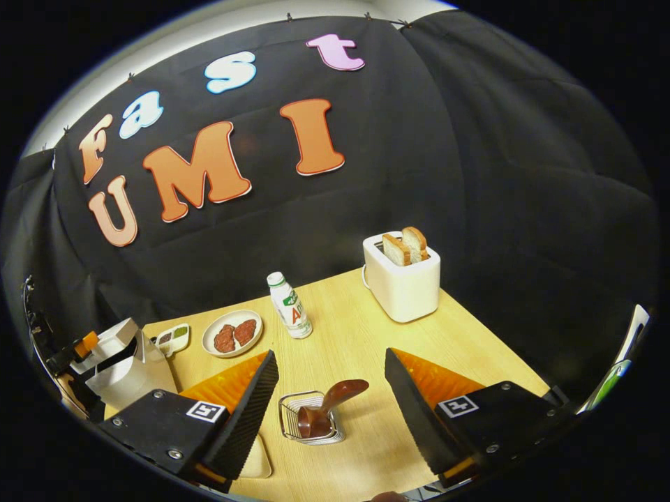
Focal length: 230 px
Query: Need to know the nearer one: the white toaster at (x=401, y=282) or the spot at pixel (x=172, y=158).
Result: That would be the white toaster at (x=401, y=282).
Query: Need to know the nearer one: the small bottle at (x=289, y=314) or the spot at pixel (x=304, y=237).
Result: That would be the small bottle at (x=289, y=314).
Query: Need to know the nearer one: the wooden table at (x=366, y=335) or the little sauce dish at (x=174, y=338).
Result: That would be the wooden table.
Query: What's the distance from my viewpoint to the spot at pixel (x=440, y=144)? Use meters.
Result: Approximately 0.707 m.
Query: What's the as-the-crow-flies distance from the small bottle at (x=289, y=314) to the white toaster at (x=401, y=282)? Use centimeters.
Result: Somewhere around 25.3 cm.
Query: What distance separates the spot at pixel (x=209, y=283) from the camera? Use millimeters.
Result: That's 767 mm.
